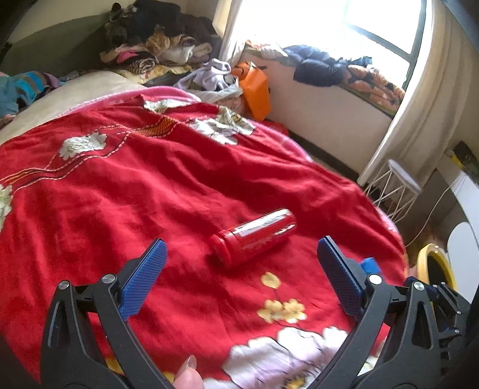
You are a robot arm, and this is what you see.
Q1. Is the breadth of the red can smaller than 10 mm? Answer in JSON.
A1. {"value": false}

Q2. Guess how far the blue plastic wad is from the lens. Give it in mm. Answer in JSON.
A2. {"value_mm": 172}

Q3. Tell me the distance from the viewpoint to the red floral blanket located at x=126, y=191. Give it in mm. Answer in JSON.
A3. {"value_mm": 182}

